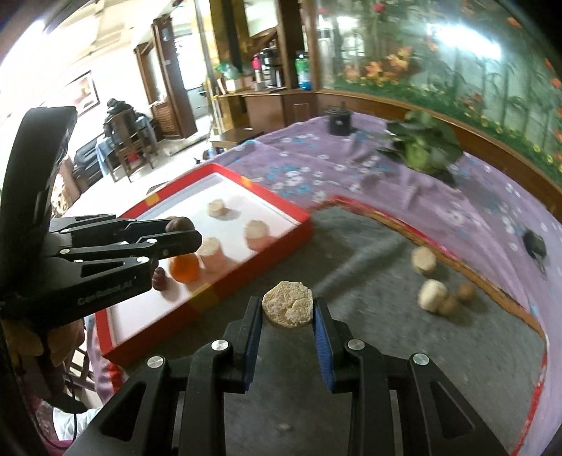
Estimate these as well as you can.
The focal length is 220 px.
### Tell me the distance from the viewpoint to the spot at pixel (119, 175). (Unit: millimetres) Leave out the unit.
2598

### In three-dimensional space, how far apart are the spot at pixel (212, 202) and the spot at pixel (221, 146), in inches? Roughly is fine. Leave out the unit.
54

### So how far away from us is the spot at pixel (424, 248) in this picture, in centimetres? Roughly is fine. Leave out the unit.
19

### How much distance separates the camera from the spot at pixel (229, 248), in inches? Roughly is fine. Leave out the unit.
10

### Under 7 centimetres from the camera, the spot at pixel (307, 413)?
no

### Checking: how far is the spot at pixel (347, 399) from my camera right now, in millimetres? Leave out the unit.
130

